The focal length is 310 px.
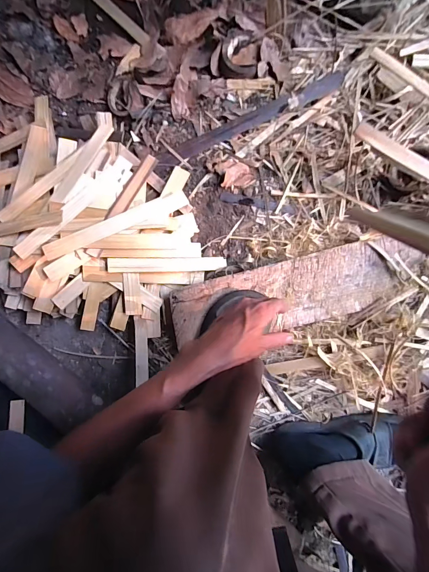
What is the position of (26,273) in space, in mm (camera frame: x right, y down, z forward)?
(-327, -21, 535)

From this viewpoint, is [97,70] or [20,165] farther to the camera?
[97,70]

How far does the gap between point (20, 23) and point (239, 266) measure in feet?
2.282

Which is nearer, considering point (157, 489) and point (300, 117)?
point (157, 489)

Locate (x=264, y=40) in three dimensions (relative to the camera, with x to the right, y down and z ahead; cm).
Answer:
(9.2, -46.0, 64.4)

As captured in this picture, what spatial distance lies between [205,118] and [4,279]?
0.485 meters

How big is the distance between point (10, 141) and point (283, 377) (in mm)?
695

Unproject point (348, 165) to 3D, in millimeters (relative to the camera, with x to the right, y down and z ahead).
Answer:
(239, -212, 598)

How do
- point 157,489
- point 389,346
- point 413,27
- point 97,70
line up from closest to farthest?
point 157,489, point 389,346, point 413,27, point 97,70

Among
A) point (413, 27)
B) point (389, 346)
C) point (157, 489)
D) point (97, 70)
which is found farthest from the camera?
point (97, 70)

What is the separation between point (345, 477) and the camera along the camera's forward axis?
49.4cm

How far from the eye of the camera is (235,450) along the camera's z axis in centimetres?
20.9

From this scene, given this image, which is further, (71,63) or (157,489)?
(71,63)

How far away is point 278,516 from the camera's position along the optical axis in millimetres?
595

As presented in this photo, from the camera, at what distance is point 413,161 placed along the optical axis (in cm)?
52.4

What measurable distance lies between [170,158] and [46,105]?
247 mm

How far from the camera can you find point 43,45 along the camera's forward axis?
2.263 ft

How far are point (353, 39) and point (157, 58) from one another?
367 mm

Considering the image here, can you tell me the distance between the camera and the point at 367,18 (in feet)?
2.026

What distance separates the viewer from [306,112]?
25.02 inches

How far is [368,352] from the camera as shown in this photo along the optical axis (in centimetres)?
55.2

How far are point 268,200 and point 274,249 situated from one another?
0.308ft

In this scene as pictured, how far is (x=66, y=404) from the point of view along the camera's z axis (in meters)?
0.500
